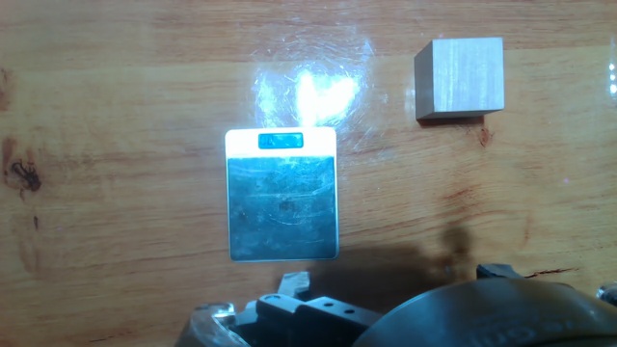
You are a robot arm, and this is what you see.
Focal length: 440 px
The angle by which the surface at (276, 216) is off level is 3 deg.
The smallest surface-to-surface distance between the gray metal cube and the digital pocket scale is 7.5 centimetres.
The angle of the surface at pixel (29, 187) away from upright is 90 deg.
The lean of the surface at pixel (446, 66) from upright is 89 deg.
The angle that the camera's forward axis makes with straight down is 1 deg.
